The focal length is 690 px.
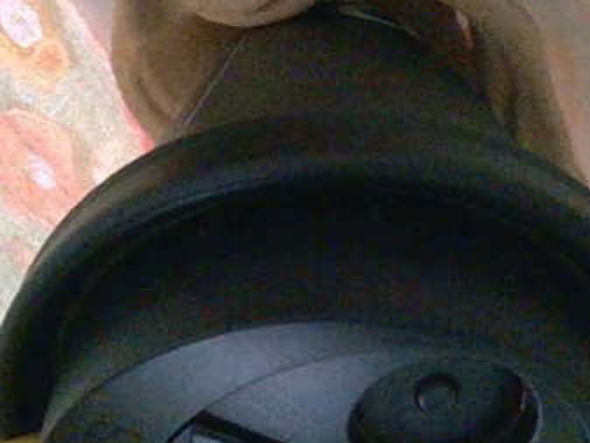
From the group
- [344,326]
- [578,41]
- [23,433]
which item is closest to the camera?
[344,326]

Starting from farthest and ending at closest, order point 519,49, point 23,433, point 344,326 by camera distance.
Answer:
1. point 519,49
2. point 23,433
3. point 344,326

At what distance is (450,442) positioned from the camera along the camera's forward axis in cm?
7.8

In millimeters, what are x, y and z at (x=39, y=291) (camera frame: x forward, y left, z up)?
(75, 27, -7)

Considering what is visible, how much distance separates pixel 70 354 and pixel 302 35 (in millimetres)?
69

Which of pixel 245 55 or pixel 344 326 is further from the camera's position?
pixel 245 55

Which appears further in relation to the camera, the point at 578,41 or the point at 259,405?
the point at 578,41

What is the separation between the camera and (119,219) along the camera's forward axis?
0.071 metres

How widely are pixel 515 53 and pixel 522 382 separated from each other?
64 millimetres

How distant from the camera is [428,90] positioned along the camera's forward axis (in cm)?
10.1

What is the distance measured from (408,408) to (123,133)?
0.158 m

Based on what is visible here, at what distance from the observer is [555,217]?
0.232 ft

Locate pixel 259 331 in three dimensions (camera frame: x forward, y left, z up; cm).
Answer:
(6.2, 0.3, -1.0)

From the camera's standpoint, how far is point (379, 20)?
12.7 centimetres

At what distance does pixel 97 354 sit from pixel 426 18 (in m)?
0.092

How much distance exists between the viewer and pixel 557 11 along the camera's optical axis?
0.189 m

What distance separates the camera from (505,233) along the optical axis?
73mm

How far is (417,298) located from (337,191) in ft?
0.047

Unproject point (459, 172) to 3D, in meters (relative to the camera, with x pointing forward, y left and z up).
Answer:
(0.069, -0.017, 0.005)

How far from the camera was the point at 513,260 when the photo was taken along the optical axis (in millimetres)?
71

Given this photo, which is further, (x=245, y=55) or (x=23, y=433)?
(x=245, y=55)

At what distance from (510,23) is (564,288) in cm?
5.5

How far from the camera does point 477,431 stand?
0.077 m
